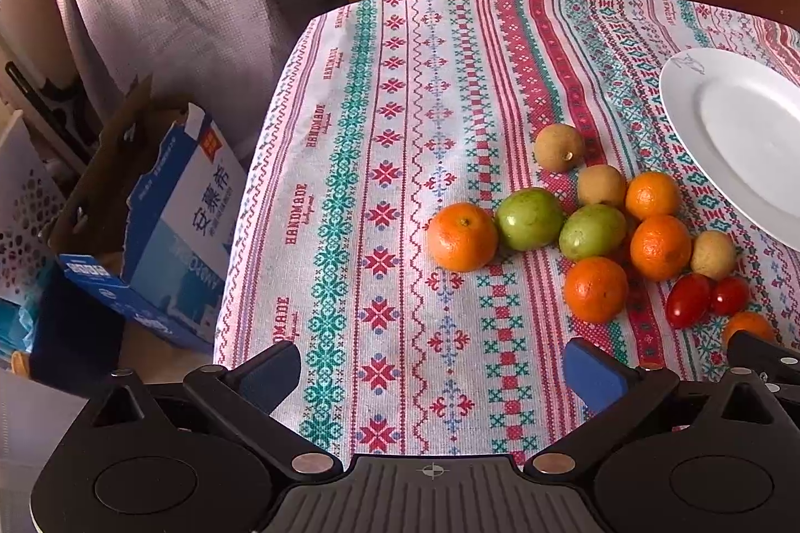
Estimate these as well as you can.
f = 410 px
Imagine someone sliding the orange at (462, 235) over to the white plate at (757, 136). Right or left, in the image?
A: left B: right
B
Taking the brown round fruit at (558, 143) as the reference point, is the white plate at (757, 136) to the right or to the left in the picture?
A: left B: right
B
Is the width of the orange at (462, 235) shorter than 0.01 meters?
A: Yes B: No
B
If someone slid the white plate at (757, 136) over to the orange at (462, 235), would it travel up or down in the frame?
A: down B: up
A
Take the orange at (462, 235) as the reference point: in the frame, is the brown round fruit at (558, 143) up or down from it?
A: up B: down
A
